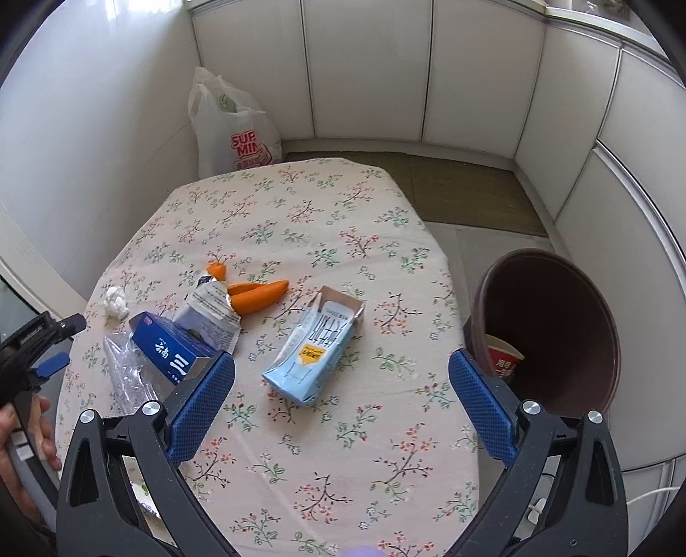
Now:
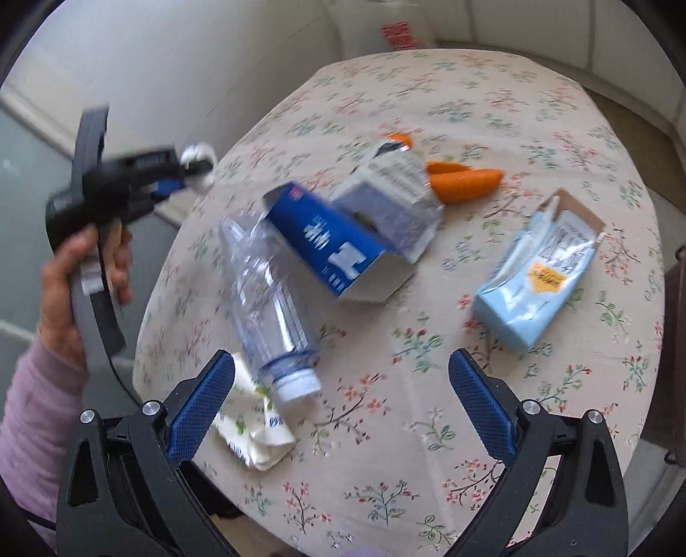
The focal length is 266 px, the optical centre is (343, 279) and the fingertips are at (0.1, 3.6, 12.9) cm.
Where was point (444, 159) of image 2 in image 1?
[248, 278]
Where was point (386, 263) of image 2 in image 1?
[203, 364]
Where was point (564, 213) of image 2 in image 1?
[326, 304]
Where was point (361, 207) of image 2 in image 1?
[191, 325]
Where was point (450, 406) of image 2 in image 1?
[274, 450]
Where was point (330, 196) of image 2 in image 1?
[172, 318]
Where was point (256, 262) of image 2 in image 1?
[130, 370]
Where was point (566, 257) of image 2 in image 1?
[329, 335]
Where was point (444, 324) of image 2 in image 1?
[254, 397]
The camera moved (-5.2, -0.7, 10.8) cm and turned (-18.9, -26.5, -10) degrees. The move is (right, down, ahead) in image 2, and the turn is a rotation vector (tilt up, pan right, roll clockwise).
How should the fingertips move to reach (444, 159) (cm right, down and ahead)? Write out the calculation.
In image 1: (248, 278)
Lens distortion: too large to triangulate
Estimated depth ≈ 22.2 cm
Right of the camera ≈ 9.7 cm
Down from the camera ≈ -11.5 cm
Offset = (right, down, depth) - fingertips = (9.7, -11.5, 22.2) - (0.1, 3.6, 12.9) = (9.6, -15.1, 9.3) cm
Is that point where the fingertips would close? no
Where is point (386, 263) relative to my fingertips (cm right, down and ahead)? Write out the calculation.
In image 1: (203, 364)
Lens distortion: too large to triangulate
Estimated depth ≈ 16.4 cm
Right of the camera = (x - centre x) · depth / focal length = (386 - 343) · 16.4 / 266 = 2.7 cm
Down from the camera = (y - centre y) · depth / focal length = (263 - 279) · 16.4 / 266 = -1.0 cm
Offset = (right, down, depth) - fingertips = (2.7, -1.0, 16.4) - (0.1, 3.6, 12.9) = (2.6, -4.6, 3.5) cm
Is that point where the fingertips would close? no
